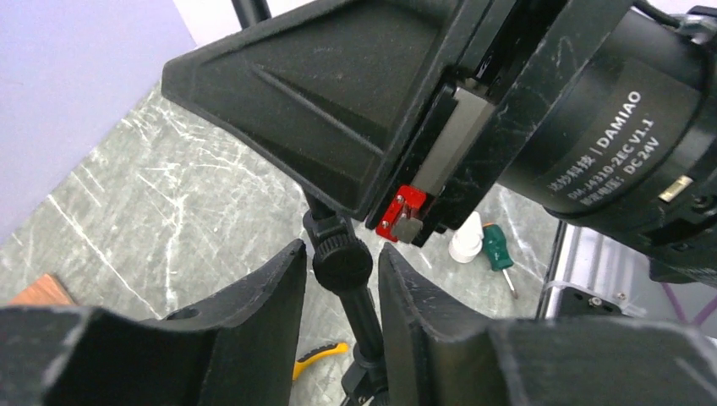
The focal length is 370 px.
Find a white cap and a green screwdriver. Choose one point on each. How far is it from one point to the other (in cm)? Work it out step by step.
White cap: at (467, 241), depth ~ 45.1 cm
Green screwdriver: at (494, 236), depth ~ 46.5 cm
Gap across the image ~ 3.9 cm
Depth gap = 46.5 - 45.1 = 1.4 cm
Total distance = sqrt(gap across the image**2 + depth gap**2) = sqrt(3.9**2 + 1.4**2) = 4.1 cm
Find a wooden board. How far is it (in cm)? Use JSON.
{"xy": [46, 293], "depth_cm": 46.6}
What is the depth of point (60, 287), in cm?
47.8
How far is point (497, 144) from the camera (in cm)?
8.6
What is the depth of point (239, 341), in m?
0.065
